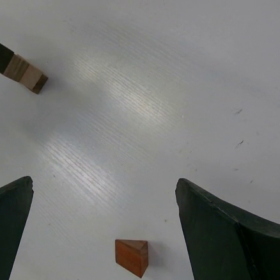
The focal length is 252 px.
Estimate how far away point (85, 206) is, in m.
0.337
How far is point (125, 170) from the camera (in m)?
0.322
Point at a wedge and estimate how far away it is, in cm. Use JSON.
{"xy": [132, 256], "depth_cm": 28.2}
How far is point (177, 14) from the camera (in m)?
0.312
